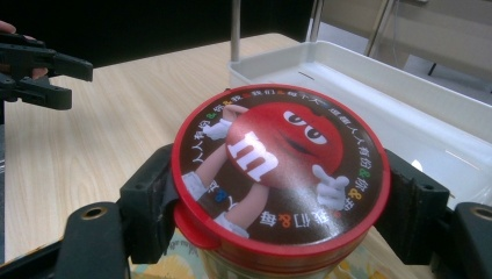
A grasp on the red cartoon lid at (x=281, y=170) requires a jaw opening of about 6.5 cm.
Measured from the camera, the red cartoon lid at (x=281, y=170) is 7.5 cm away.
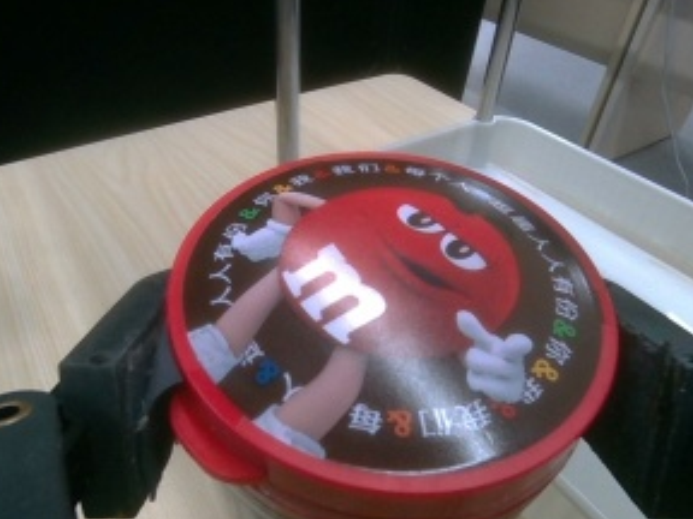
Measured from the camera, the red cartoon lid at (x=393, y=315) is 7.7 cm away.
